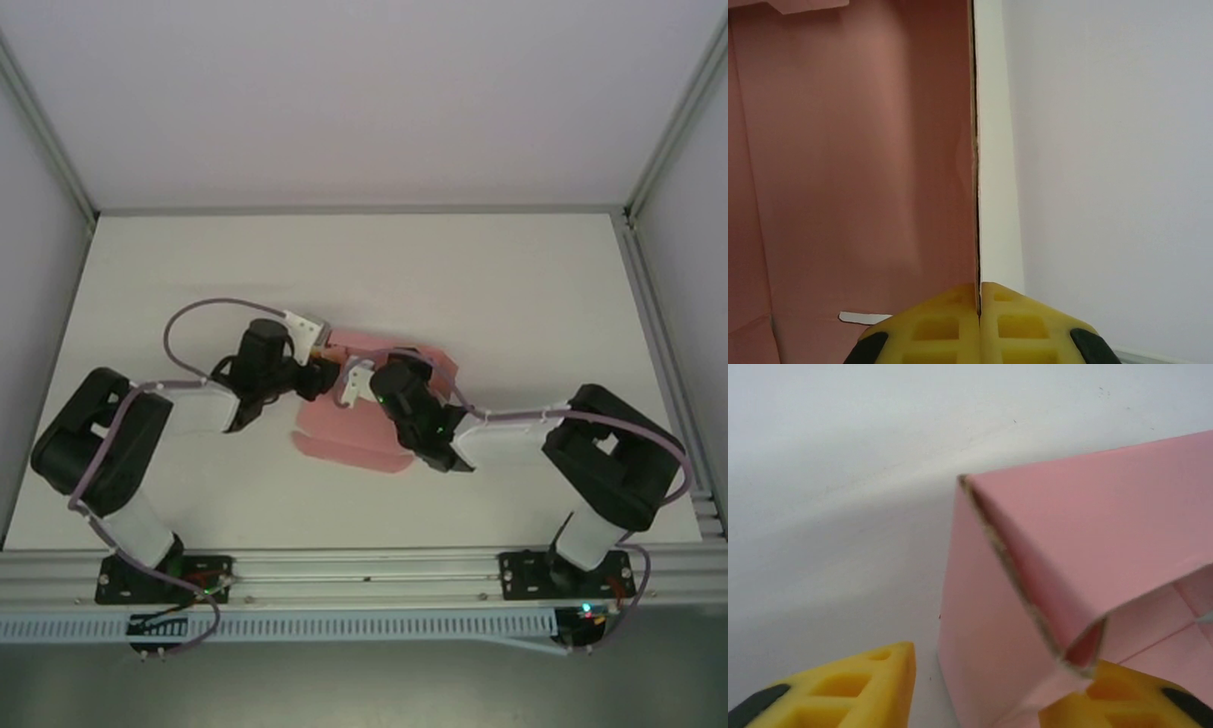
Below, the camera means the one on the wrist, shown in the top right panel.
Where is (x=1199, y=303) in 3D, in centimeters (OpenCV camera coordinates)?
(35.2, 18.9, 45.3)

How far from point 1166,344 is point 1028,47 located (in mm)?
540

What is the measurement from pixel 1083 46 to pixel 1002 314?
416 mm

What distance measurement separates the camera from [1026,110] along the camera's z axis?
46.0 cm

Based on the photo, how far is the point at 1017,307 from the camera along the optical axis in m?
0.074

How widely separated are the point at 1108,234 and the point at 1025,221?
0.138 meters

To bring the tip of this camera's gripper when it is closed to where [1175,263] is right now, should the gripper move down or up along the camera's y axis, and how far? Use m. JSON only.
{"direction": "down", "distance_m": 0.089}

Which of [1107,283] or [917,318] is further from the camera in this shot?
[1107,283]

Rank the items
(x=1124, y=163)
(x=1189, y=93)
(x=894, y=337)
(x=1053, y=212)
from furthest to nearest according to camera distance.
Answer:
(x=1053, y=212) → (x=1124, y=163) → (x=1189, y=93) → (x=894, y=337)

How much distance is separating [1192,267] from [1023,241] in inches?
10.21

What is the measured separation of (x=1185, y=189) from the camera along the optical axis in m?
0.407

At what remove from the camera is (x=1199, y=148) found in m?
0.384

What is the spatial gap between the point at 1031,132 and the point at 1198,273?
32.6 cm

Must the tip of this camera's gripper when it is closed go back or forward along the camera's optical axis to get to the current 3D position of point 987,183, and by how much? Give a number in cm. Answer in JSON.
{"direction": "forward", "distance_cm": 29.6}

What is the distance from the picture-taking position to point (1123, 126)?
0.413 m

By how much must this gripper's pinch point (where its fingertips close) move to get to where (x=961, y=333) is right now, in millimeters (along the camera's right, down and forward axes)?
(-3, -3, -30)

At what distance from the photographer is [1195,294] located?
0.450 meters

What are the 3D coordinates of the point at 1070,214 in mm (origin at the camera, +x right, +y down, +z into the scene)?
(164, 56, 494)

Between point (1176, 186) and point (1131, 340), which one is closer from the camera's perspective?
point (1176, 186)

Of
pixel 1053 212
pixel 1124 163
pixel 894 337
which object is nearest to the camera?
pixel 894 337

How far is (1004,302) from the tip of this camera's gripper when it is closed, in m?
0.018

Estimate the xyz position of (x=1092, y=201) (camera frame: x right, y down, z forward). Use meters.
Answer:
(0.191, 0.033, 0.471)

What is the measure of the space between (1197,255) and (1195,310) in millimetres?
100

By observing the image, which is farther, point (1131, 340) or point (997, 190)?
point (1131, 340)

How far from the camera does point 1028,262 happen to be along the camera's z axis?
1.846 ft

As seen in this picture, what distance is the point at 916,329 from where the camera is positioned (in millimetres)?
69

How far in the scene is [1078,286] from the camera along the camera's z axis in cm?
53.7
